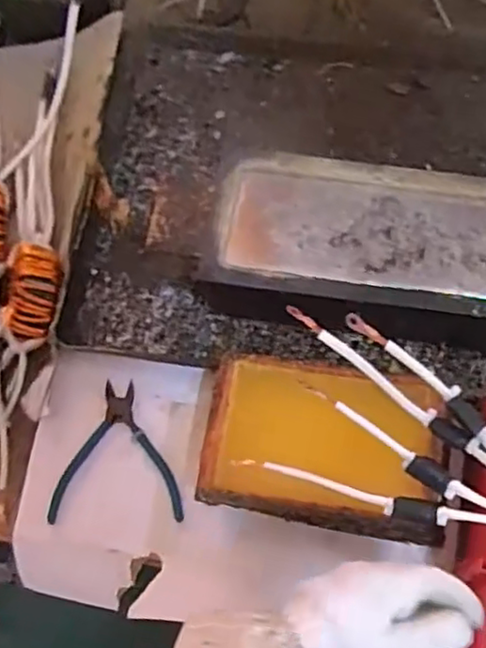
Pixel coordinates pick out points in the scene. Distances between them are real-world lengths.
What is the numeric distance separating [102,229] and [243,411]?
0.270 m

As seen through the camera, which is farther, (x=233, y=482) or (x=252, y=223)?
(x=252, y=223)

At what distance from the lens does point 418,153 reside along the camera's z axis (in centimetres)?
73.1

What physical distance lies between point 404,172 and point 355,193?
1.92 inches

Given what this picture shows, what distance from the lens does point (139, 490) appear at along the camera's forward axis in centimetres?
61.2

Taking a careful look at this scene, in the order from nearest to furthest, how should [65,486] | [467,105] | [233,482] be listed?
[233,482] → [65,486] → [467,105]

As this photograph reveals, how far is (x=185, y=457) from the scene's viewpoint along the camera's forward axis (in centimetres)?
63.0

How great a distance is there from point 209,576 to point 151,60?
572 millimetres

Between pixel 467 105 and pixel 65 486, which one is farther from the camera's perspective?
pixel 467 105

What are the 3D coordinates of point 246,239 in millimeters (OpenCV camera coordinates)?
(6, -70, 624)

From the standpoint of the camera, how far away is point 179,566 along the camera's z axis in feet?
1.935

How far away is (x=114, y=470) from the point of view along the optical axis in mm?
621

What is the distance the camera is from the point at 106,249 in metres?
0.733

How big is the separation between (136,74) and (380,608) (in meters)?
0.655

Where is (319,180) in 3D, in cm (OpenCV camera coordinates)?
(7.4, -12.7, 64.7)

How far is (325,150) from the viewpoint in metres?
0.751

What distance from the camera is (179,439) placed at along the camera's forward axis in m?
0.639

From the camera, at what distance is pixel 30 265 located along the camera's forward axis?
66.9 centimetres

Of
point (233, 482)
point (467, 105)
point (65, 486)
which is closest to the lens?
point (233, 482)

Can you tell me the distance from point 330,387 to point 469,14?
505 mm

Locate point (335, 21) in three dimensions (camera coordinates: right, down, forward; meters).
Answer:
(0.112, -0.337, 0.837)

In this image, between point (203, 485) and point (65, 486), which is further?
point (65, 486)

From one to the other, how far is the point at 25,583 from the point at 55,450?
0.424ft
